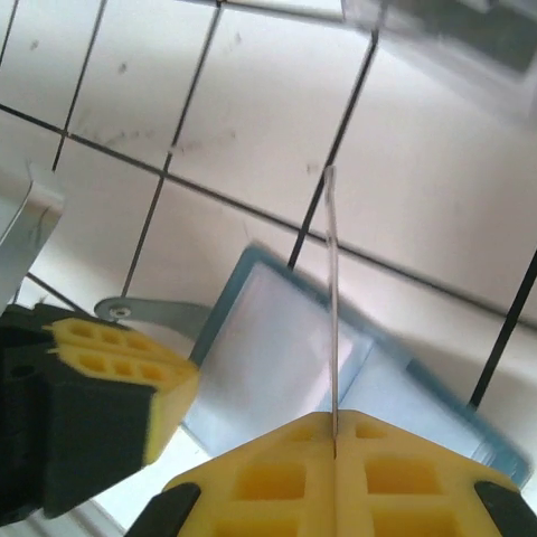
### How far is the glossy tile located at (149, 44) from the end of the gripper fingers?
About 26.6 cm from the glossy tile located at (149, 44).

